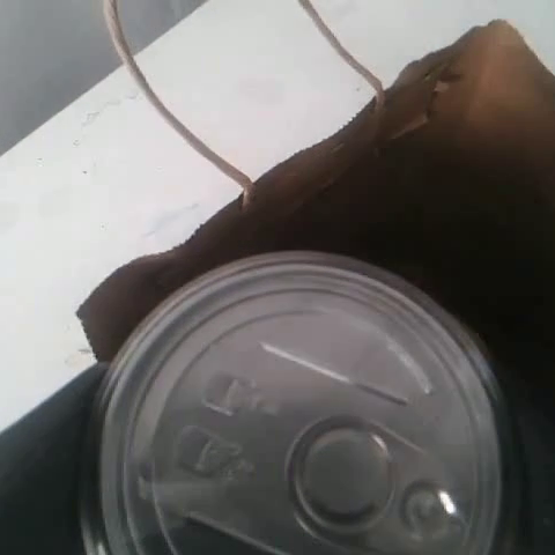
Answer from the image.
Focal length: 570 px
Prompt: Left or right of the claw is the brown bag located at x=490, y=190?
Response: right

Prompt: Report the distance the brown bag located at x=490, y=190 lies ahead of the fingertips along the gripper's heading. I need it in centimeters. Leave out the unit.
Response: 21.4

